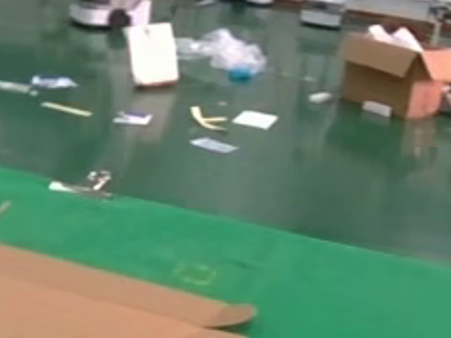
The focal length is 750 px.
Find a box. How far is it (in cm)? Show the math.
Location: (394, 77)
Endpoints: (344, 70), (444, 87)
Apparent size = √((444 - 344)² + (87 - 70)²) = 101 px
True size ≈ 61.5 cm
Depth = focal length · true size / apparent size = 750 · 61.5 / 101 = 456.7 cm
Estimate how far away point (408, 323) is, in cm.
73.0
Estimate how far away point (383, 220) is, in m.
3.049
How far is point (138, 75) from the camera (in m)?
4.240
